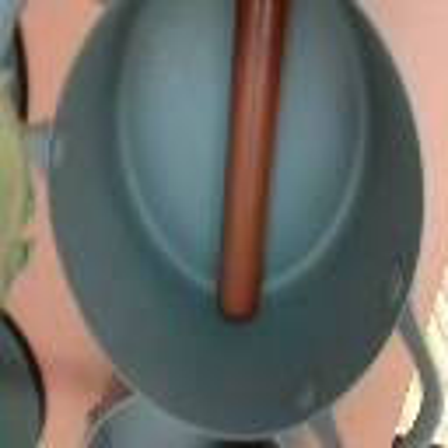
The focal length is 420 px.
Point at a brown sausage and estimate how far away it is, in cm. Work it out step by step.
Pixel: (250, 159)
Edge pixels: (229, 158), (271, 161)
Span in pixels = √((271 - 229)² + (161 - 158)²) = 42 px
Actual span ≈ 2.4 cm
Distance from the camera = focal length × actual span / span in pixels = 420 × 2.4 / 42 = 24.0 cm
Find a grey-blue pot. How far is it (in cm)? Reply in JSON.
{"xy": [334, 159], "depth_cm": 25.2}
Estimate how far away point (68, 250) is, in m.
0.198
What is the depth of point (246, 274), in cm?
26.1
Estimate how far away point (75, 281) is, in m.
0.202
